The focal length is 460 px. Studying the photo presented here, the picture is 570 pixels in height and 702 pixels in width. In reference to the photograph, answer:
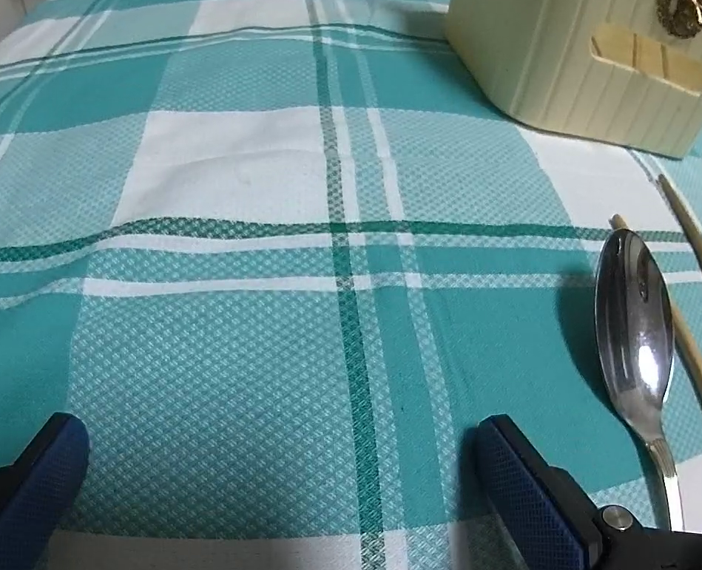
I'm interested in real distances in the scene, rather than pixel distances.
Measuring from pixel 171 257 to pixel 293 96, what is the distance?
4.12 inches

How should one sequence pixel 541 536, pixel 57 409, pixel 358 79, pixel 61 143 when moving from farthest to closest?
pixel 358 79 > pixel 61 143 > pixel 57 409 > pixel 541 536

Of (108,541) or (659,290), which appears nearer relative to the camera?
(108,541)

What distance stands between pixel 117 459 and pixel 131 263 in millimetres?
62

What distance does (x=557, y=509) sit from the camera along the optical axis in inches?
2.90

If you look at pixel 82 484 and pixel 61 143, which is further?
pixel 61 143

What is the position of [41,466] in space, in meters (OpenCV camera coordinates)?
(-0.063, 0.038, 0.073)

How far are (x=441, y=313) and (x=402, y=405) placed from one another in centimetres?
3.3

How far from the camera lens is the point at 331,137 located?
0.592 feet

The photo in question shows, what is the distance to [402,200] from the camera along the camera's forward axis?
16.3 centimetres

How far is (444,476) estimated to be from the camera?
10.7cm

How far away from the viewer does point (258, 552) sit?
0.09 meters

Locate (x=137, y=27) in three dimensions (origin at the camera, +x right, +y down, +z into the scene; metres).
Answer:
(-0.135, -0.174, 0.245)

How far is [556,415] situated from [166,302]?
4.68 inches

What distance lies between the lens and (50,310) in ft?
0.38

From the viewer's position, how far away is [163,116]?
179 millimetres

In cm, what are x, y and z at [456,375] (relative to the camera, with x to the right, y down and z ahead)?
(3.0, 2.5, 12.4)

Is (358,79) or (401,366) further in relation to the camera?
(358,79)

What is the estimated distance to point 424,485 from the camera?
0.10 meters

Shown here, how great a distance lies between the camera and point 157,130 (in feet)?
0.57

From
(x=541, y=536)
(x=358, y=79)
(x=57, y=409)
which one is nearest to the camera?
(x=541, y=536)

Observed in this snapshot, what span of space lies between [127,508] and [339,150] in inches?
5.73
